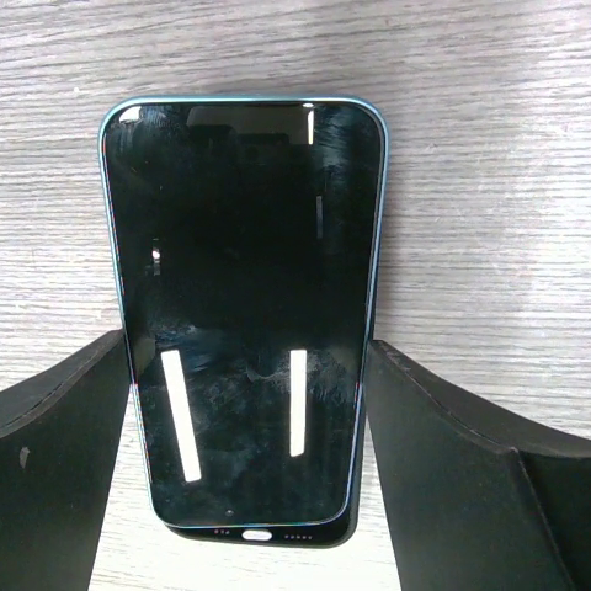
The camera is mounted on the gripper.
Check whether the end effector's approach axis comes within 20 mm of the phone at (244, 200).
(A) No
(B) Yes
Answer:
(A) No
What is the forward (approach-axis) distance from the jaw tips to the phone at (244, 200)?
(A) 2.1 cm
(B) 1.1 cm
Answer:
(A) 2.1 cm
